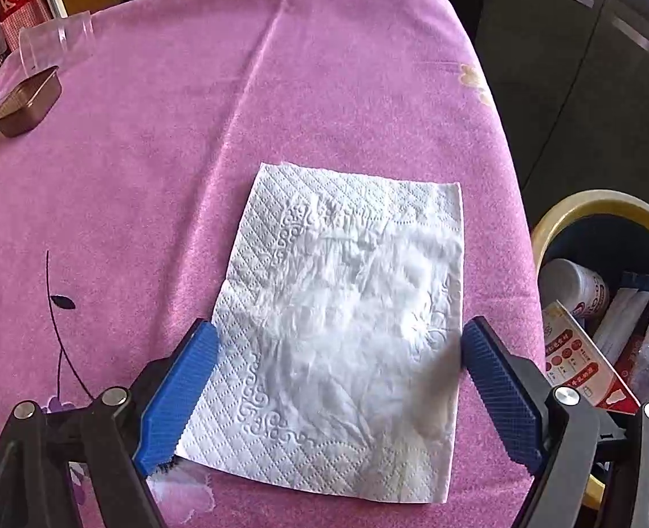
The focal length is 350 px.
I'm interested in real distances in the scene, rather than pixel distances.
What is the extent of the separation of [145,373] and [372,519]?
3.30 inches

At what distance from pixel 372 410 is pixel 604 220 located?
0.239m

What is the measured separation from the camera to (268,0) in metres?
0.272

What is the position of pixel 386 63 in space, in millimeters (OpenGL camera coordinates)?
(41, 135, -209)

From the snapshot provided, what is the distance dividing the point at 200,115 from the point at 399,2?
213 millimetres

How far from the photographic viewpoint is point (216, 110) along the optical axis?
193 millimetres

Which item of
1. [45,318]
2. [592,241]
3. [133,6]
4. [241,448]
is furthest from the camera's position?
[133,6]

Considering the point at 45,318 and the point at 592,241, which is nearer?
the point at 45,318

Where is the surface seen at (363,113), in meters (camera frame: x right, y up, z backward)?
(0.022, 0.083, -0.182)

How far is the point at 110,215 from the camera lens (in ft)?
0.518

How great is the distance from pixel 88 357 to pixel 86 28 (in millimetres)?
337

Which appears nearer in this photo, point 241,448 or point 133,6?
point 241,448

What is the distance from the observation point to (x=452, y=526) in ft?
0.289

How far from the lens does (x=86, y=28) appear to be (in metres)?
0.238

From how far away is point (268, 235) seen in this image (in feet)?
0.481

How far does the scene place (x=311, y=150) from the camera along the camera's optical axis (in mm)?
170

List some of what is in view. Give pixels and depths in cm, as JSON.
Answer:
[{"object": "yellow-rimmed trash bin", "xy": [618, 206], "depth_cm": 20.0}, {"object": "flat white paper napkin", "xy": [345, 331], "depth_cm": 12.5}]

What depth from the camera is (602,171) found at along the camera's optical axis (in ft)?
1.537
